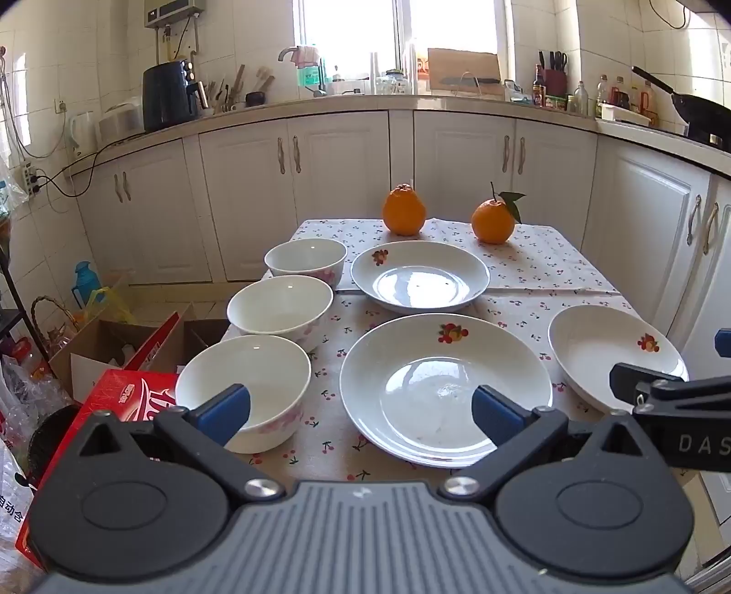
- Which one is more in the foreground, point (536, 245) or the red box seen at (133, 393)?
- The red box seen at (133, 393), by the look of it.
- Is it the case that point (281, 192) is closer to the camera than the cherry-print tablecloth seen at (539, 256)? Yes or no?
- No.
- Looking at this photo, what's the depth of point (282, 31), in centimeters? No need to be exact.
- 125cm from the camera.
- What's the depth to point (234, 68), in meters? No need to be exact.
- Around 1.34m.
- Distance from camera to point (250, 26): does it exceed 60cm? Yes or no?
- Yes.
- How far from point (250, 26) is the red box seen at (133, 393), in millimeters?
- approx 1750mm
